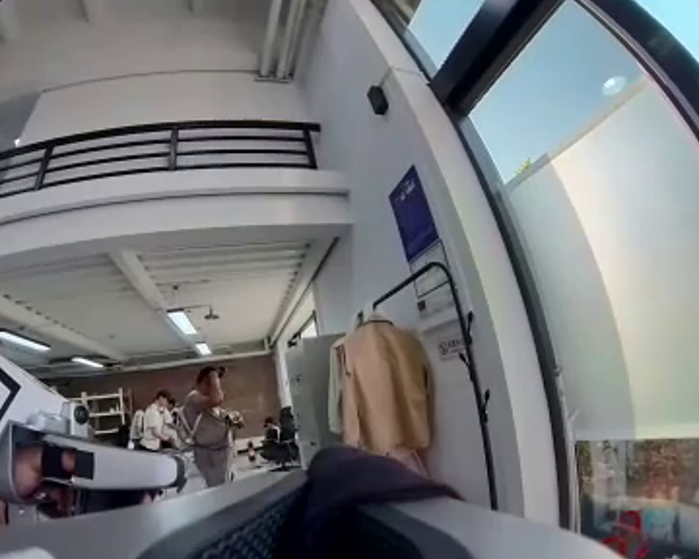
how about the surface at (332, 375), is it farther than 1 metre from the camera yes
How far into the scene is the surface at (367, 191), counting from the camera? Use metres. Leave out the unit. 2.20
In this picture, how far from the camera is the surface at (389, 268)? Use metres. Leave out the unit. 1.98
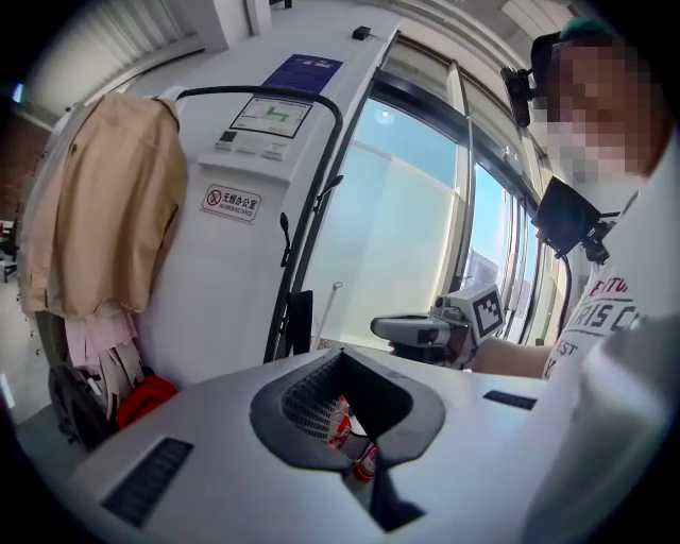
how about the black bag at (300, 323), is it farther than 0.14 metres from the camera yes
How far into the scene is the surface at (410, 255), counting from the camera? Use metres. Leave out the unit. 1.00
In this picture, how far from the camera is the surface at (427, 285)? Use metres. Leave out the unit. 1.03
